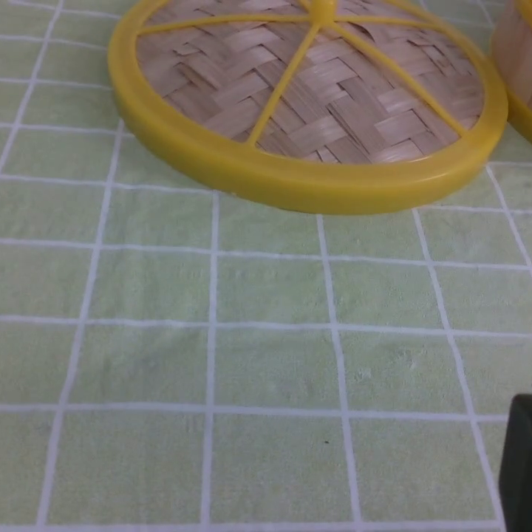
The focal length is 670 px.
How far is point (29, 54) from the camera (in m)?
0.38
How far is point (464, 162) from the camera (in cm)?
34.0
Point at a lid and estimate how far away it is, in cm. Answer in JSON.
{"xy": [322, 104], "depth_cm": 33.8}
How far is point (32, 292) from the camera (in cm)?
26.4
